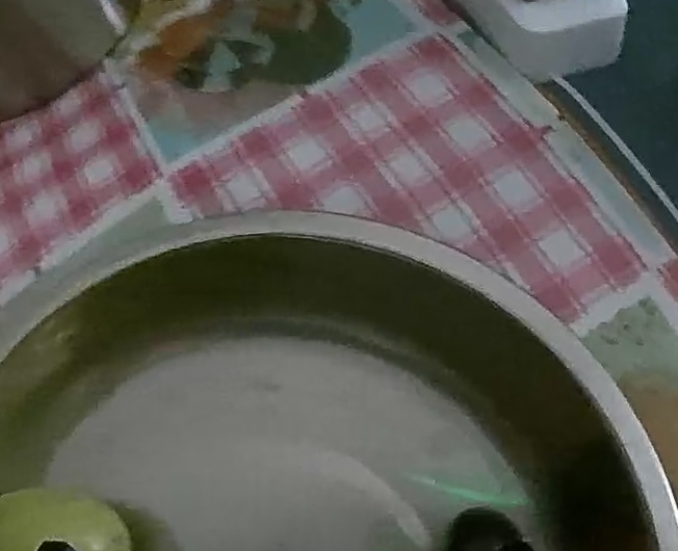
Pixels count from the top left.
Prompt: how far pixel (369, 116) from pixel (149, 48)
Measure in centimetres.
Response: Around 11.2 cm.

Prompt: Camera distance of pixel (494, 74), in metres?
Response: Around 0.230 m.

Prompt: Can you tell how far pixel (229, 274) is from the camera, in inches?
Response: Around 7.4 in.

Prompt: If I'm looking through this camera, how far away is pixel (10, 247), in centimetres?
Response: Around 23.4 cm.

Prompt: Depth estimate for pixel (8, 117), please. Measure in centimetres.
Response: Around 26.7 cm.

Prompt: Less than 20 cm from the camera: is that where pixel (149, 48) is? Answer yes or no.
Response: No.

